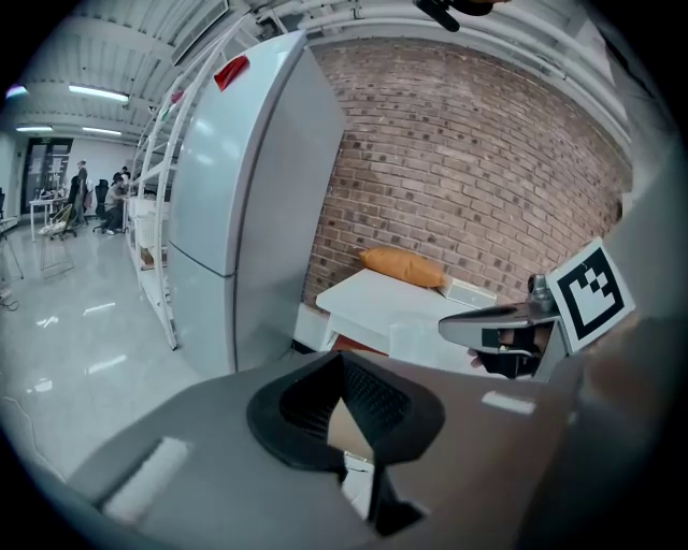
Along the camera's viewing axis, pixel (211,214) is 38.1 cm out.
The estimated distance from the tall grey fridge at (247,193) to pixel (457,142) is 102.1 cm.
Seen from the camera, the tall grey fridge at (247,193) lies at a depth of 39.2 cm.
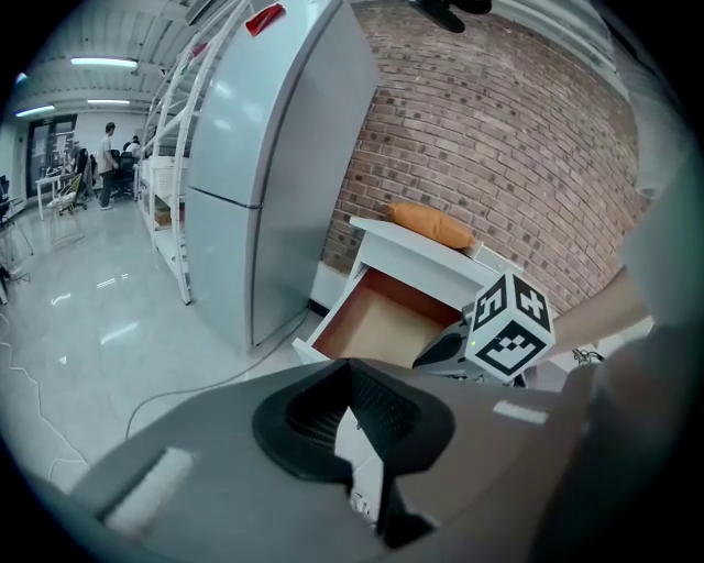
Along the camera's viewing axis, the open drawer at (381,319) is 44.6 cm out.
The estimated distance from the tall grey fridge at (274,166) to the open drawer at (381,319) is 53.2 cm.
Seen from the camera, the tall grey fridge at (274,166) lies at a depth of 40.2 cm.
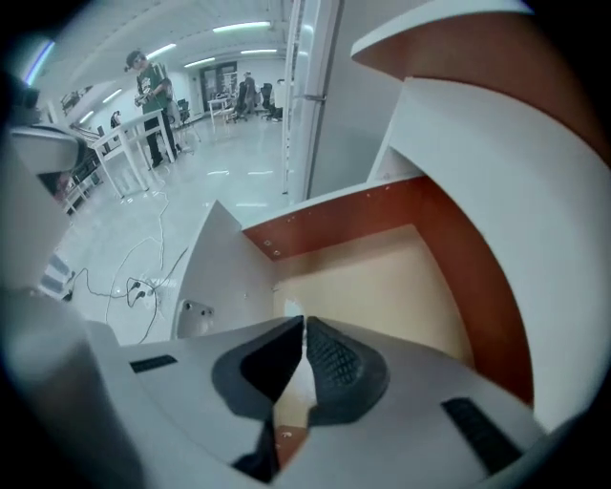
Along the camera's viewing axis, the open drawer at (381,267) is 20.4 cm out.
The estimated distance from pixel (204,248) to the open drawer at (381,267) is 23.5 cm.
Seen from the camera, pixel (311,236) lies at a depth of 22.7 cm.
